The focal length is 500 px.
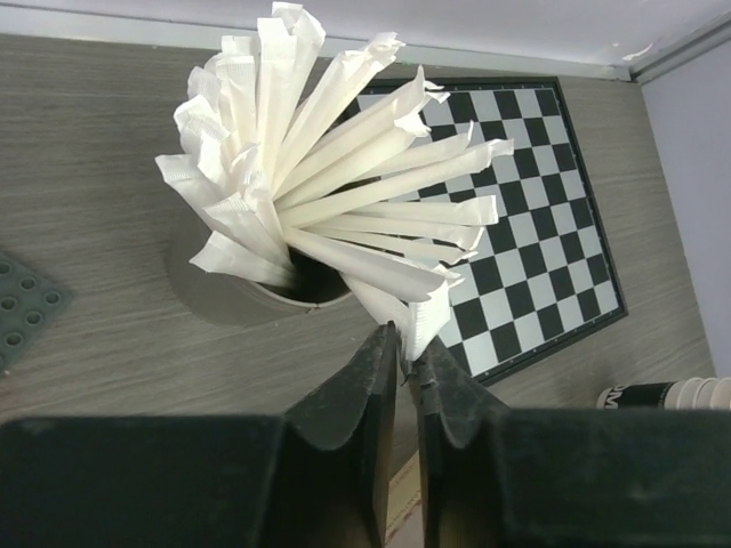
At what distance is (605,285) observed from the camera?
1.918 feet

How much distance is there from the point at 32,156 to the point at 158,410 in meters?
0.19

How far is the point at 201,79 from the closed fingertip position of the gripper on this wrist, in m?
0.12

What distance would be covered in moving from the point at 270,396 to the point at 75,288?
0.16 m

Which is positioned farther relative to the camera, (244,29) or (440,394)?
(244,29)

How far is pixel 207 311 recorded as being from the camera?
1.237 feet

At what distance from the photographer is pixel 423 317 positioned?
0.461 ft

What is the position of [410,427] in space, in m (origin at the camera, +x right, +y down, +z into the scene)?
(0.042, 0.140, 0.446)

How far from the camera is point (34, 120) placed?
36.0cm

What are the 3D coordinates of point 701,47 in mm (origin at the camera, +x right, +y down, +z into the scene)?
(490, -331, 672)

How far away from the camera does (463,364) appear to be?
1.532ft

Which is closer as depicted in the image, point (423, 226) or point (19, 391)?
point (423, 226)

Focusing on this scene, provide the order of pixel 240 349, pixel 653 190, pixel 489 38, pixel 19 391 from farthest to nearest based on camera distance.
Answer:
pixel 653 190, pixel 489 38, pixel 240 349, pixel 19 391

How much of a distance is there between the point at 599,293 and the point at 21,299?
559 mm

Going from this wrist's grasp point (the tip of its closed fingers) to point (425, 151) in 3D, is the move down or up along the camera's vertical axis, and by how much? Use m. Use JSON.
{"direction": "up", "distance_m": 0.079}

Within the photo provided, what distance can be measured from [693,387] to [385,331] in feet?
1.59

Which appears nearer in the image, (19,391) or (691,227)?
(19,391)

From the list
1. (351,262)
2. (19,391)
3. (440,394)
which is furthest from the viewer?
(19,391)

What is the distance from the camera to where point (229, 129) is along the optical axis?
0.640ft

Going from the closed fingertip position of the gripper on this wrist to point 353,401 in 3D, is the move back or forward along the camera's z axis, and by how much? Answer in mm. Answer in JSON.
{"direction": "back", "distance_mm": 61}

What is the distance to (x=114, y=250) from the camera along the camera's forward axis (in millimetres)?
368

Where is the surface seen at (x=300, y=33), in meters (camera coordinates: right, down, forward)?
(-0.027, -0.102, 0.213)

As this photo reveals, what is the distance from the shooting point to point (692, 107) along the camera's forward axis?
704 millimetres

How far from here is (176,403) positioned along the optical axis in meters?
0.37

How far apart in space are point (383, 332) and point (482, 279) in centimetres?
37.5

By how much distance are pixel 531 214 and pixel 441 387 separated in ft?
1.61

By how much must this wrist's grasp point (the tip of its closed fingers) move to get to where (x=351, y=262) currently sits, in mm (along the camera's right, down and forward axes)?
(-17, -23, 35)
